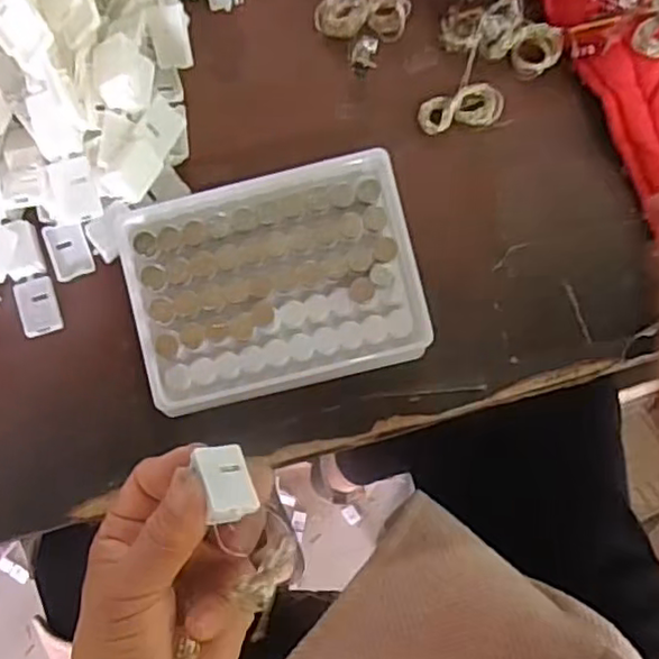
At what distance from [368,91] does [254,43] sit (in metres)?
0.06

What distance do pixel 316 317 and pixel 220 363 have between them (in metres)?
0.05

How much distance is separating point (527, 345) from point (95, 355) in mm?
213

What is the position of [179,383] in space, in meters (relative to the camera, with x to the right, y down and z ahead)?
(-0.071, 0.027, 0.324)

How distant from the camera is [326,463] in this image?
849 millimetres

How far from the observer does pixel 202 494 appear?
0.782 ft

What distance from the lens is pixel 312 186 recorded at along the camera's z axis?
34.4 cm

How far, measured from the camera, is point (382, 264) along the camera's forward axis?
0.34 metres

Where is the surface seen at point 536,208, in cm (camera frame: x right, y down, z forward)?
(9.8, -5.4, 38.7)

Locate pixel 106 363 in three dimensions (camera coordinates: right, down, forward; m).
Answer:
(-0.113, 0.018, 0.346)

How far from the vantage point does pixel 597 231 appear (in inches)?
15.13

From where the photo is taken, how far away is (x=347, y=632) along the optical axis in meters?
0.38

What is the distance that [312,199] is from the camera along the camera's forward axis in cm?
34.4

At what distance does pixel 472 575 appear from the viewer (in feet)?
1.30

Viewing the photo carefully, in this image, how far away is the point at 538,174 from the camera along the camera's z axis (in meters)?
0.39

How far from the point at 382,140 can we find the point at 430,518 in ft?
0.69

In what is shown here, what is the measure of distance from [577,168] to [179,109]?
0.649 ft
